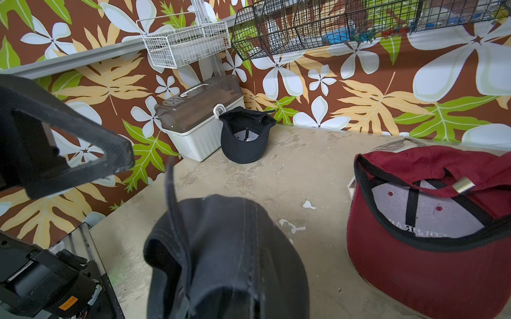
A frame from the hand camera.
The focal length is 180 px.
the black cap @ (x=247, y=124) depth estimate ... 748 mm
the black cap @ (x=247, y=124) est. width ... 172 mm
